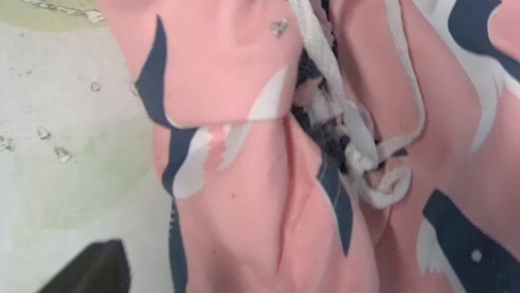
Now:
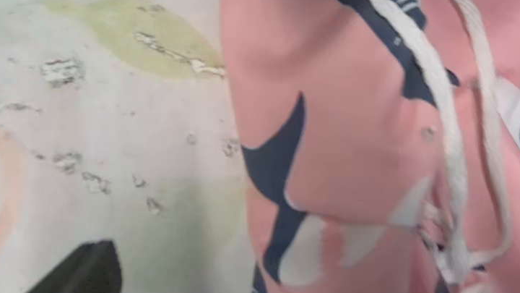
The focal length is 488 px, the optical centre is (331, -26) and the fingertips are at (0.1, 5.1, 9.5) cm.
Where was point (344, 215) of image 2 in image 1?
[214, 121]
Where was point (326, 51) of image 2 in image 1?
out of view
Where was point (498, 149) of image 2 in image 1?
[402, 36]
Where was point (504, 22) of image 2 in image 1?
out of view
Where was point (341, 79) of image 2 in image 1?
out of view
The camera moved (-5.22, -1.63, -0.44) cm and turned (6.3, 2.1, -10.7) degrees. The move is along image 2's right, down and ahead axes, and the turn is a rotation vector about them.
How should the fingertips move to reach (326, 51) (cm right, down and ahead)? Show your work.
Same point in image 1: out of view, so can't triangulate
Depth by eye ~ 17.6 cm
Right of the camera ~ -0.2 cm
Down from the camera ~ 2.6 cm
Offset = (right, down, depth) - fingertips = (-0.2, 2.6, 17.6) - (0.1, 5.1, 9.5) = (-0.3, -2.5, 8.1) cm
Would closing now pinch that exact spot? no
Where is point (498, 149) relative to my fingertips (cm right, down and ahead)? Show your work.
Same point in image 1: (402, 36)
Lens distortion: small
Without the rotation = (402, 36) rotated by (-6.3, -2.1, 10.7) degrees = (367, 102)
Shift in x = 367 - 498 = -131 px
Pixels from centre = 367 - 331 = 36 px
Depth = (focal length * move right - pixels from centre * move ahead) / shift = (488 * (-5.22) - 36 * (-0.44)) / (-131) = (-2547.36 - (-15.84)) / (-131) = -2531.52 / (-131) = 19.3 cm
Right of the camera ~ 6.6 cm
Down from the camera ~ 6.4 cm
Offset = (right, down, depth) - fingertips = (6.6, 6.4, 19.3) - (0.1, 5.1, 9.5) = (6.5, 1.3, 9.8) cm
Would closing now pinch that exact spot? no
